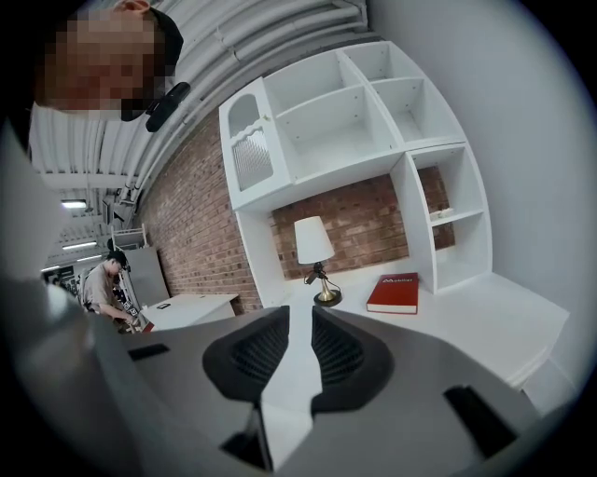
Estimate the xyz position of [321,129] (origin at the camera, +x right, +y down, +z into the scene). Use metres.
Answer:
(0.108, -0.562, 0.630)

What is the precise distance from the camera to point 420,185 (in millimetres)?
369

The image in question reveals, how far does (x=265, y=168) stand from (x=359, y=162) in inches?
13.81

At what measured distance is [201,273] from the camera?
4.168 feet

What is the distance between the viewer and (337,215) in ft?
2.522

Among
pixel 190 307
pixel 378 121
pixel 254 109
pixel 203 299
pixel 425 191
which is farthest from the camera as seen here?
pixel 203 299

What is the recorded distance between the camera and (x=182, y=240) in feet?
4.449

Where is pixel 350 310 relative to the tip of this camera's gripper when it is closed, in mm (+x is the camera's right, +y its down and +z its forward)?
(197, 232, 384)

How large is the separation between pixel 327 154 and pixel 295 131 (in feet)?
0.670

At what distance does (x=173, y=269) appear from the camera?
154.1 centimetres

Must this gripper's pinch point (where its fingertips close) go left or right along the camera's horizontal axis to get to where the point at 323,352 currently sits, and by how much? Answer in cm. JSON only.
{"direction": "right", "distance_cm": 2.3}

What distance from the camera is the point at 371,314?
42.7cm

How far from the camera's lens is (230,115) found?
560 mm

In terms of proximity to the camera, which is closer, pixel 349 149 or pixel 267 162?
pixel 267 162

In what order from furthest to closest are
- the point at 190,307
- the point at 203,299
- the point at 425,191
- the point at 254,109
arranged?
the point at 203,299 → the point at 190,307 → the point at 425,191 → the point at 254,109

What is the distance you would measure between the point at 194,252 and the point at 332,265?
1.381m

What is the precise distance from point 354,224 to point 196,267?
5.144ft

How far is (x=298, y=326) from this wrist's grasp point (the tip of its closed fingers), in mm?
469

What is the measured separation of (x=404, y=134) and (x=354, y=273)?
78.3 centimetres

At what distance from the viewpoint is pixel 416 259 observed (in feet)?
1.683

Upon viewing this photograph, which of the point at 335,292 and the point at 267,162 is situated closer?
the point at 267,162

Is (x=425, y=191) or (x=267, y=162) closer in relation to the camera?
(x=267, y=162)

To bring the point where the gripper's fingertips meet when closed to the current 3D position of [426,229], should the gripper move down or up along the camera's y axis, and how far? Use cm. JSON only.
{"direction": "up", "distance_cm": 7.6}

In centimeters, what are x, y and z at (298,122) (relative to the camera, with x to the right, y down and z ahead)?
(-1.2, -52.9, 55.1)

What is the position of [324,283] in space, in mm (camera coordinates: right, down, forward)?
(105, 210, 608)

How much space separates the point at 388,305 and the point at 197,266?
5.413ft

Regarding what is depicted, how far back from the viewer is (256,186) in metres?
0.537
